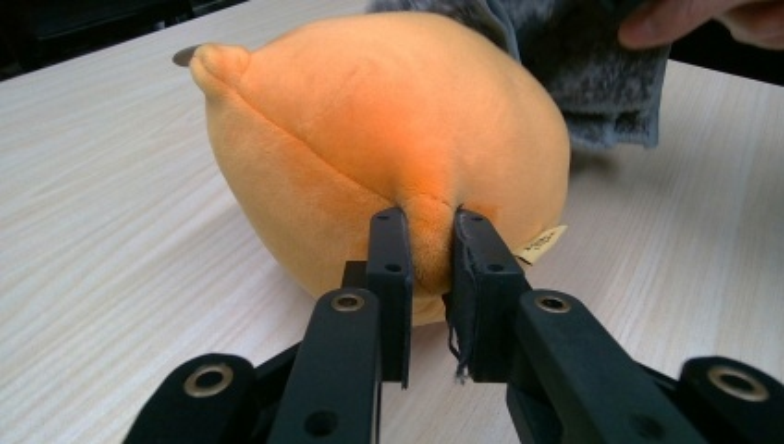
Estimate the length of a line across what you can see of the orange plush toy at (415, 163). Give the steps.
Actual size ≈ 12.2 cm
Edges: (238, 199), (566, 133)
Size in the image = √((566 - 238)² + (199 - 133)²) = 335 px
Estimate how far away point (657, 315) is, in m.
0.18
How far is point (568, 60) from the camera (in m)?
0.19
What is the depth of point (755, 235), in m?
0.21
